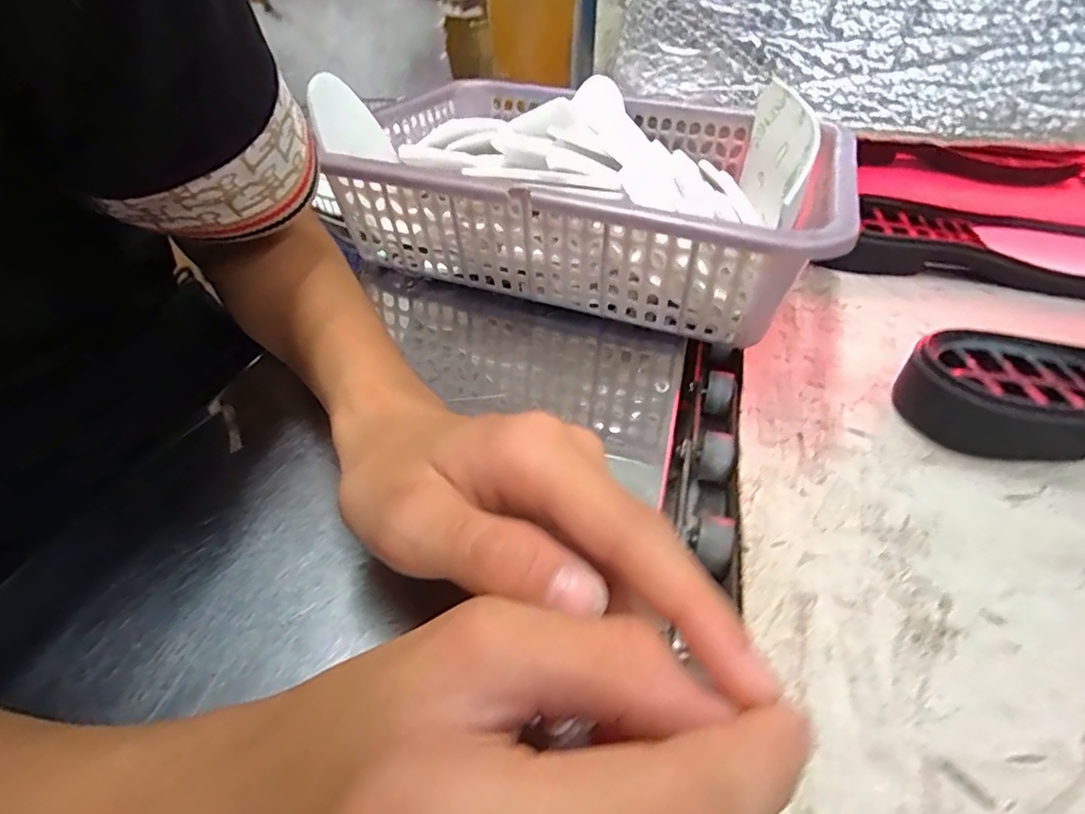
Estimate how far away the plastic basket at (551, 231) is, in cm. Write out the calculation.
Edges: (318, 162), (857, 238)
Physical size ~ 38.4 cm
Apparent size = sqrt((857 - 318)**2 + (238 - 162)**2) = 544 px
Focal length ~ 560 px
Depth = focal length * physical size / apparent size = 560 * 38.4 / 544 = 39.5 cm
